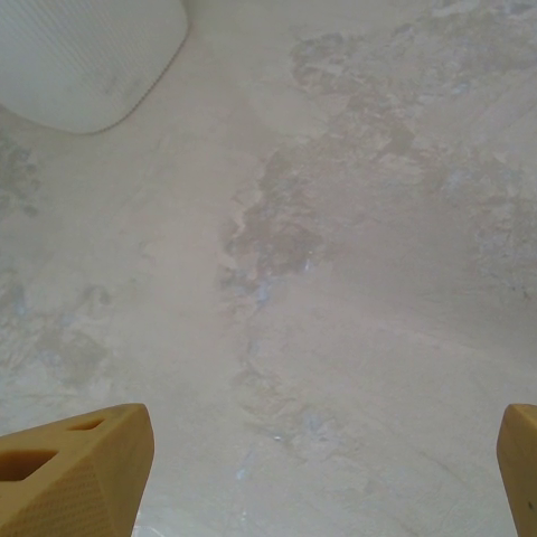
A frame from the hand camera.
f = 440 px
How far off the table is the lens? 32.3 cm
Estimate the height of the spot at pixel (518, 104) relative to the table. 0.0 cm
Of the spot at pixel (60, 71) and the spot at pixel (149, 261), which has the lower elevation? the spot at pixel (149, 261)
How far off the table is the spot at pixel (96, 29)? 8.7 cm
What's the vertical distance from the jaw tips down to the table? 22.5 cm
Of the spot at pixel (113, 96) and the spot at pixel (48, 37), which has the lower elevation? the spot at pixel (113, 96)
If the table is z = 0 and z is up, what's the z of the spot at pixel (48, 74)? 7.5 cm
